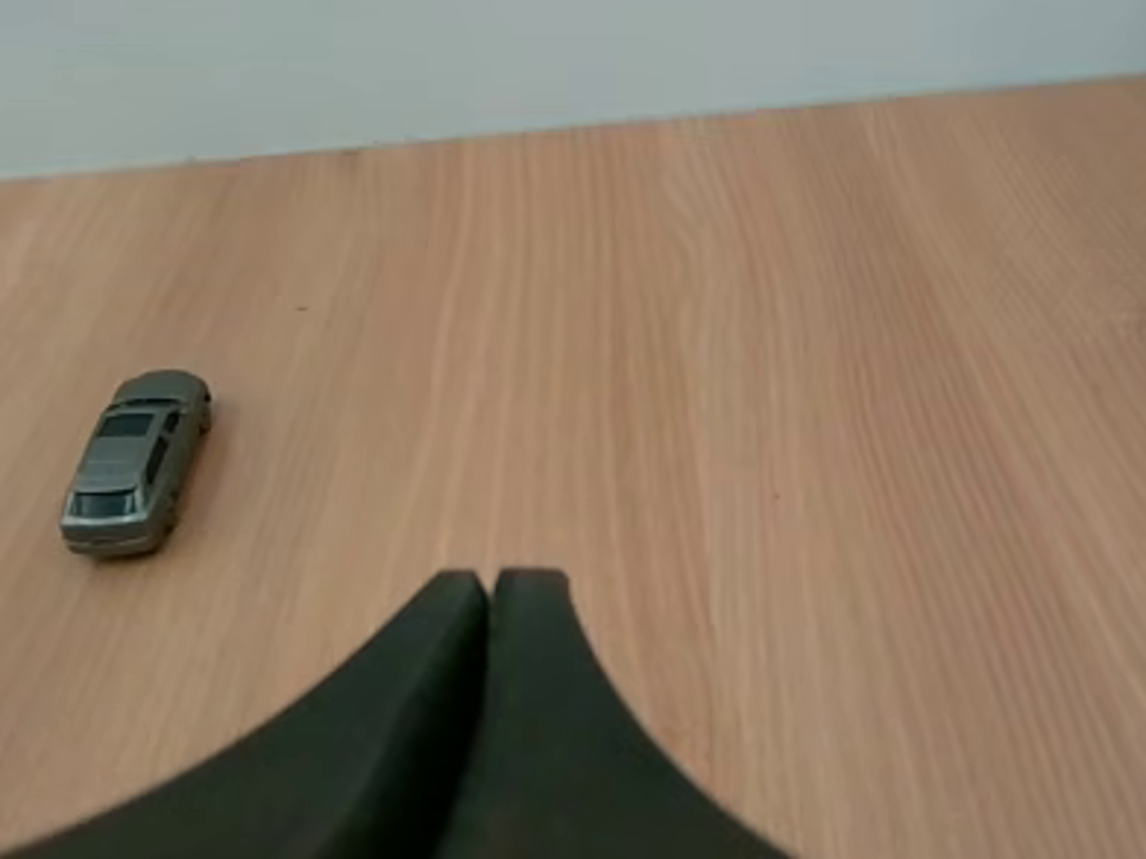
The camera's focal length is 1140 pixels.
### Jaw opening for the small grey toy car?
roughly 1.1 inches

